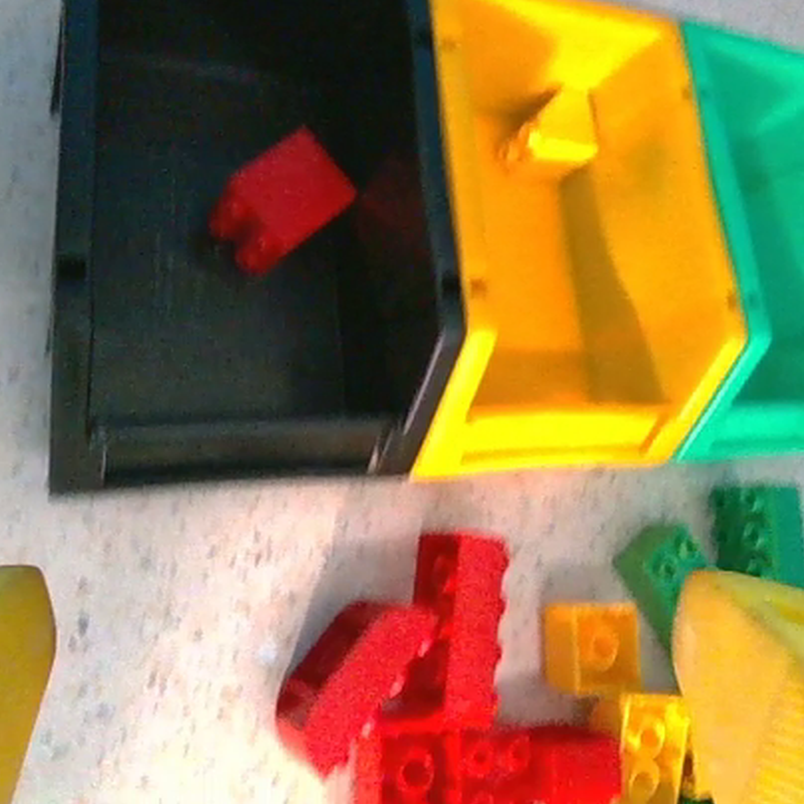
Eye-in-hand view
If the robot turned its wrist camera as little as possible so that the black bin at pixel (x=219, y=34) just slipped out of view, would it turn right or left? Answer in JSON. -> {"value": "right"}
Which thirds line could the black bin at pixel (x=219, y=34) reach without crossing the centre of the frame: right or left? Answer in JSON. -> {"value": "left"}
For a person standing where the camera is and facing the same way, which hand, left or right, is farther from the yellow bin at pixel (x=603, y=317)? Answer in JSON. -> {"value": "left"}
